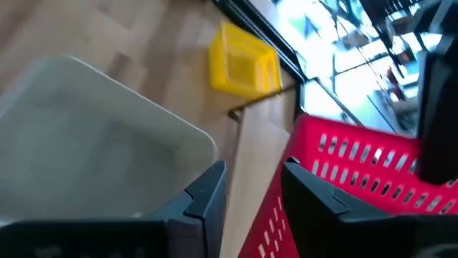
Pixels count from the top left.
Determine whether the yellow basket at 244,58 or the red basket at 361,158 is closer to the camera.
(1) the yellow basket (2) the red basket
2

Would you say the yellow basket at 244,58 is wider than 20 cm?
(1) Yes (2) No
2

